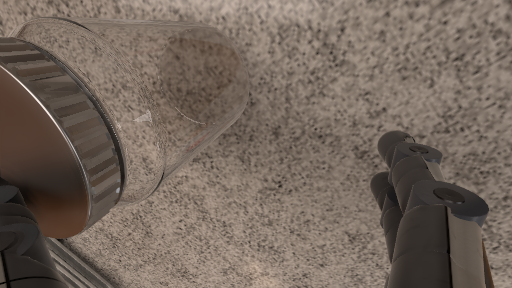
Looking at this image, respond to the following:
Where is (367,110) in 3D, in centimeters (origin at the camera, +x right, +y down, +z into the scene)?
(9.9, -3.0, 21.8)

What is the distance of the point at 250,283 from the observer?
0.355 metres

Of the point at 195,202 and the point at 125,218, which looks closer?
the point at 195,202

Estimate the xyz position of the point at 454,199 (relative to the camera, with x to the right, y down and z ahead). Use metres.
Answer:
(0.054, 0.015, 0.067)

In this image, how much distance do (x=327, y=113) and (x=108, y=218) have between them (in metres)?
0.339

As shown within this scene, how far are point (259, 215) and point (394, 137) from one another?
211 mm

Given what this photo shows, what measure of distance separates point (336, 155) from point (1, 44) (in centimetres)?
23.4

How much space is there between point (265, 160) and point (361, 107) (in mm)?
106

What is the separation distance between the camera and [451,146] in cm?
21.6

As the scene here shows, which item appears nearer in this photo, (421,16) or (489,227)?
(421,16)

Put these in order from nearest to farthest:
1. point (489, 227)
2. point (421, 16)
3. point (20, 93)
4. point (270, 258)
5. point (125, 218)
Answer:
point (20, 93), point (421, 16), point (489, 227), point (270, 258), point (125, 218)

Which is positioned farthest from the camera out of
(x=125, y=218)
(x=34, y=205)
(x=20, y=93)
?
(x=125, y=218)

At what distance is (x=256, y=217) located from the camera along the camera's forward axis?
0.980ft

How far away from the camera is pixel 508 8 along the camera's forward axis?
169mm

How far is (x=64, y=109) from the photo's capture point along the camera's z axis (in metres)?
0.082

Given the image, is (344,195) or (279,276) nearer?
(344,195)

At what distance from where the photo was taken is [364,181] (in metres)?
0.248

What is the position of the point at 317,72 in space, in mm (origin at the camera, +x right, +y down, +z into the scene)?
(53, -62, 213)

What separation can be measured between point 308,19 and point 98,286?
50.8cm

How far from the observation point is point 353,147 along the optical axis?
0.235 metres

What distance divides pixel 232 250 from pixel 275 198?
0.365 ft

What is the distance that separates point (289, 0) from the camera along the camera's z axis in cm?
19.5

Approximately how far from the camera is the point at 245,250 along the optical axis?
32.8cm
